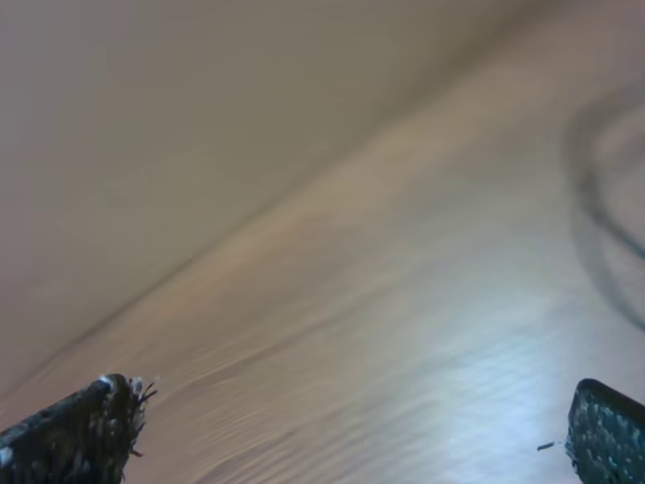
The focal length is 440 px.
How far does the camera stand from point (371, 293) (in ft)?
1.453

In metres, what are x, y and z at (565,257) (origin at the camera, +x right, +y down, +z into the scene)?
(0.205, 0.013, 0.351)

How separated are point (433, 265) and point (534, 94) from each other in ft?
0.638

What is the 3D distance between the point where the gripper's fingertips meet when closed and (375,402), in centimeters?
33.7

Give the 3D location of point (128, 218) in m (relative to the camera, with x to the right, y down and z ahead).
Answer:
(-0.215, -0.026, 0.506)

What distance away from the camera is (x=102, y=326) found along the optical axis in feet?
2.211

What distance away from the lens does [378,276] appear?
17.50 inches

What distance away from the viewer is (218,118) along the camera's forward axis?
0.426 meters

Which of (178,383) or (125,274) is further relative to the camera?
(125,274)

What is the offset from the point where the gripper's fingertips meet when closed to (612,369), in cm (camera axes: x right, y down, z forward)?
(21.2, 6.2, 21.7)

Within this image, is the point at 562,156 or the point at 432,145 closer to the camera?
the point at 562,156

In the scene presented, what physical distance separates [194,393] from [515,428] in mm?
367

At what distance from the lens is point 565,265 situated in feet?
1.147

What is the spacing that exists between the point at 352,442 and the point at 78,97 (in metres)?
0.383

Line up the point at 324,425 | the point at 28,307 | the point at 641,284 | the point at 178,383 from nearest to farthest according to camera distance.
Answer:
the point at 641,284 < the point at 324,425 < the point at 178,383 < the point at 28,307

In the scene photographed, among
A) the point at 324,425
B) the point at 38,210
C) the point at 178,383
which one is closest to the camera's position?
the point at 324,425

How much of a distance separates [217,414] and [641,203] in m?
0.475

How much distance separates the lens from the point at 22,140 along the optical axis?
1.275 feet

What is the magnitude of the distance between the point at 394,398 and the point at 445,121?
0.937 ft

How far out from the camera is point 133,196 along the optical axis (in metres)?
0.481

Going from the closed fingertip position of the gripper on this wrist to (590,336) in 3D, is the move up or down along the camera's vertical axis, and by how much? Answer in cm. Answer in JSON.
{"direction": "down", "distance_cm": 4.0}

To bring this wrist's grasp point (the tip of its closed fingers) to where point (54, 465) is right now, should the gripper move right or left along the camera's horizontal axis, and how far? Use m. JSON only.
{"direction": "left", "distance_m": 0.049}

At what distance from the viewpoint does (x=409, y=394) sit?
39.2cm

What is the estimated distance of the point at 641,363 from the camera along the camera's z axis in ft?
0.990

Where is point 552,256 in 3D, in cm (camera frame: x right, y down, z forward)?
(19.8, 1.2, 35.7)

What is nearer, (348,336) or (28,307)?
(348,336)

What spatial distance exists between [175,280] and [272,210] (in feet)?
0.577
